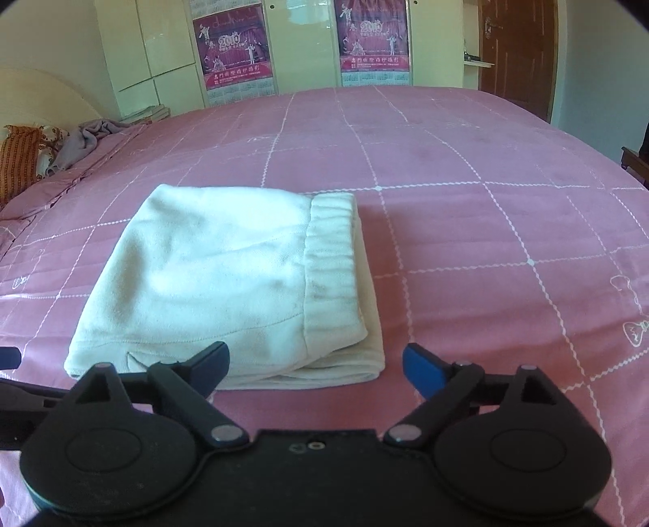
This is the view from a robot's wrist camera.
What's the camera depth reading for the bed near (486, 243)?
Approx. 29.0 cm
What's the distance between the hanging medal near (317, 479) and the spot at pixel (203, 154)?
I don't see the hanging medal anywhere in the frame.
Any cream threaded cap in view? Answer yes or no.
No
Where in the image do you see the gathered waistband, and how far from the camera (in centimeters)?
(331, 259), 22.1 cm
